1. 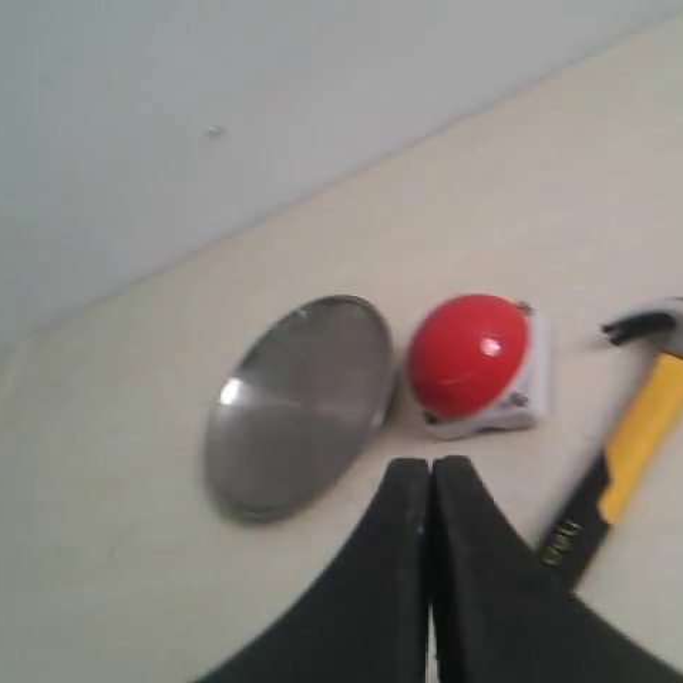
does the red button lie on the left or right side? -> right
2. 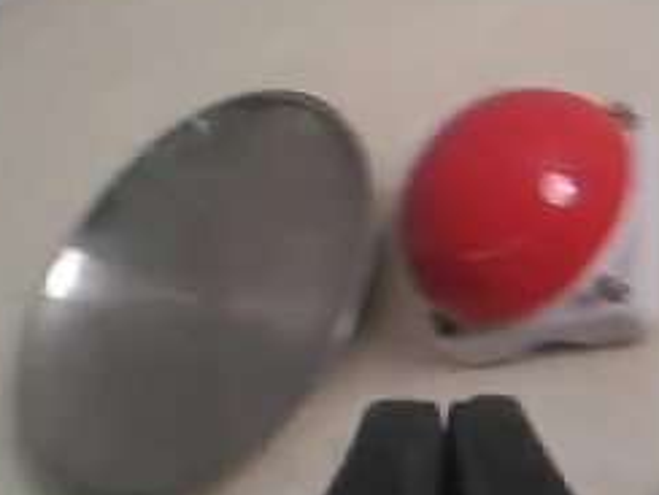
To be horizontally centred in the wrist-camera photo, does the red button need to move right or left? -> left
